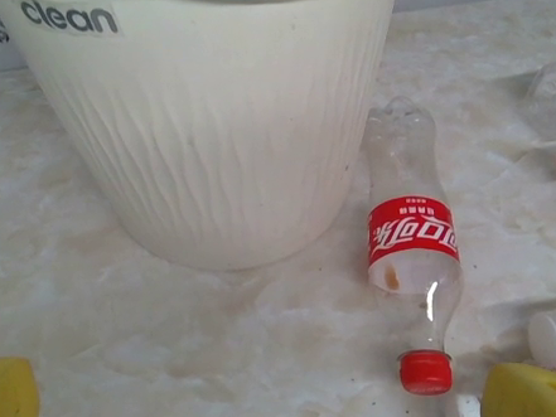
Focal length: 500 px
Find the distance between the spot at pixel 17,320 and the camera. Report lengths in centimetres. Answer in a sentence.
Answer:
The spot at pixel 17,320 is at a depth of 37.0 cm.
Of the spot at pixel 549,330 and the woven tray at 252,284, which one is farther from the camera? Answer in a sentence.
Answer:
There isn't a woven tray in this view.
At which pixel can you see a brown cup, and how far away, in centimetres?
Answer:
I can't find the brown cup in this picture.
Tell me how far it is between the bin at 202,139 and the spot at pixel 299,202. Report lengths in centimetres. Answer in a sentence.
Answer:
A string stretched from the bin at 202,139 to the spot at pixel 299,202 would measure 10.0 cm.
Say whether the spot at pixel 32,158 is located less than 96 cm from the camera that shot this.
Answer:
Yes.
